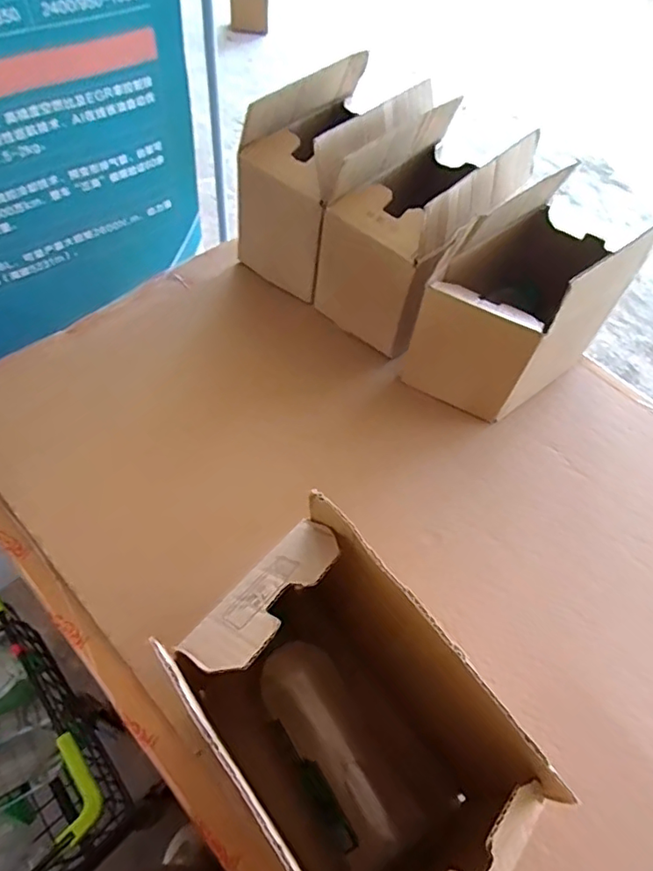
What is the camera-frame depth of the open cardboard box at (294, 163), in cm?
72.8
